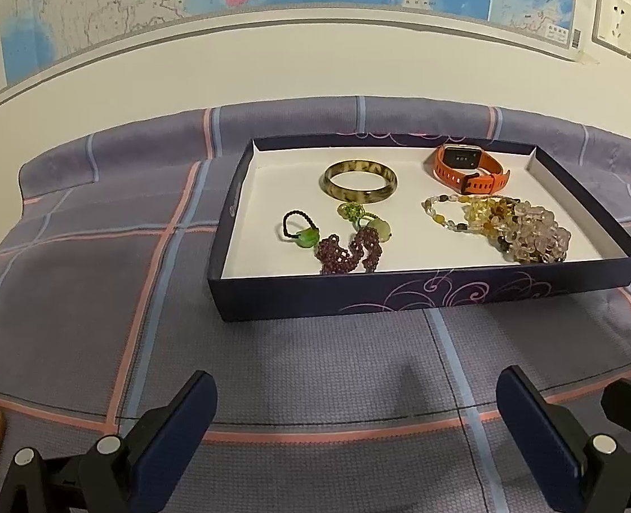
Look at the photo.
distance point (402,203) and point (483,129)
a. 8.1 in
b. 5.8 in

a

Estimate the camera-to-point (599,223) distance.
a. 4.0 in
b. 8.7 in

b

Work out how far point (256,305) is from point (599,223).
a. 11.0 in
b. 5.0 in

a

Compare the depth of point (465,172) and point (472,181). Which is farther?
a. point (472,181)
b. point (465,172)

b

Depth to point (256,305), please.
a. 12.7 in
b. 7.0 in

b

